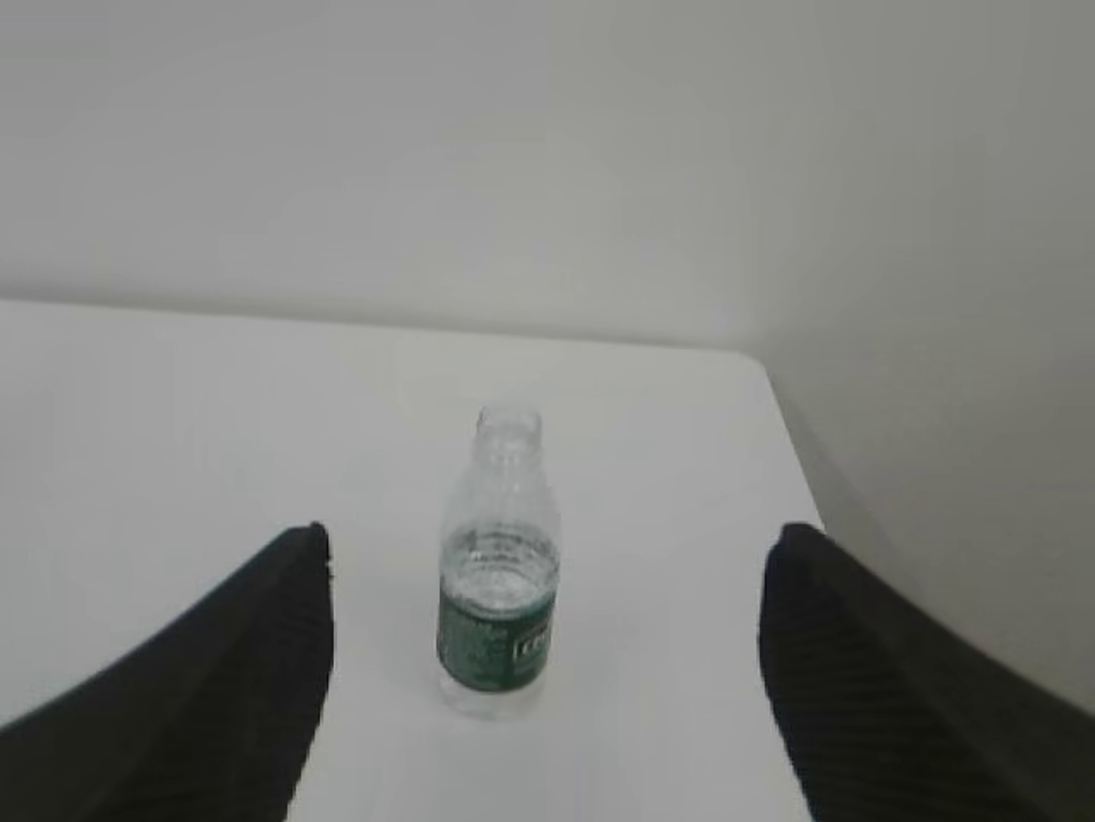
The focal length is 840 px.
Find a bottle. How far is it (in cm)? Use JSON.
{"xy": [500, 567], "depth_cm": 39.6}
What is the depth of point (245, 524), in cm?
54.5
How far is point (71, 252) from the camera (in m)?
0.739
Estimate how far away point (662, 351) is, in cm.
76.3
